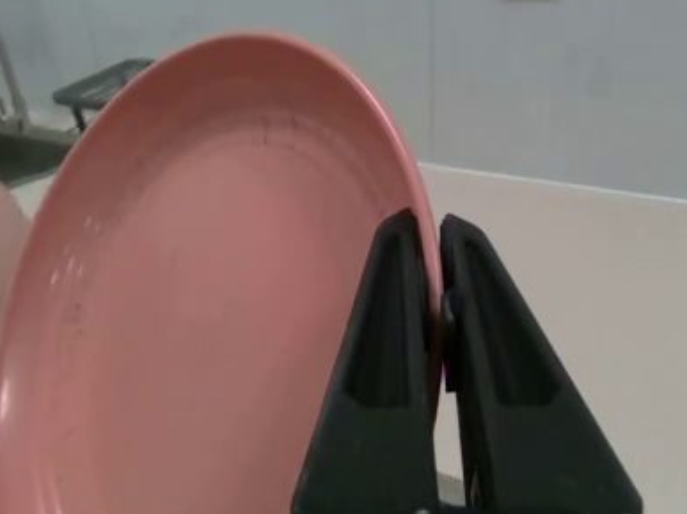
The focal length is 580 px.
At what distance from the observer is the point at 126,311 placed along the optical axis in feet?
0.585

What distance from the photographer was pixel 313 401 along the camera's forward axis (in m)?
0.138

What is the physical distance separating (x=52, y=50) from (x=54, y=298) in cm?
138.7

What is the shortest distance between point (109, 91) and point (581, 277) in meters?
0.553

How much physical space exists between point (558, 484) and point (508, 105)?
85.3 centimetres

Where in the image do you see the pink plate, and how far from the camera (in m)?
(199,319), 0.164 m

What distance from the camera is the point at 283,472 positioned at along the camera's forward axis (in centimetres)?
14.0

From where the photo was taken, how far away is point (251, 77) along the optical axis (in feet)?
0.493

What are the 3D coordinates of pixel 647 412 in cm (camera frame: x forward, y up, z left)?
(42.6, -11.8, -23.0)

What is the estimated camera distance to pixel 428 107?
927mm

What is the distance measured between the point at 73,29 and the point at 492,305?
1429 mm

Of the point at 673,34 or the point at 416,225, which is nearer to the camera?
the point at 416,225

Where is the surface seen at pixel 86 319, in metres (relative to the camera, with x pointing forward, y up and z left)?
(0.184, -0.019, 0.078)

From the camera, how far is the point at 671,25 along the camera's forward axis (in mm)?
679

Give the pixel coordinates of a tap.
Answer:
(0,61)

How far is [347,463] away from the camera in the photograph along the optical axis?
2.65 inches

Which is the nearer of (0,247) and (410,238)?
(410,238)

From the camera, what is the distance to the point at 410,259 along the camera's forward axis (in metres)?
0.098

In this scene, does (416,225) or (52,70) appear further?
(52,70)
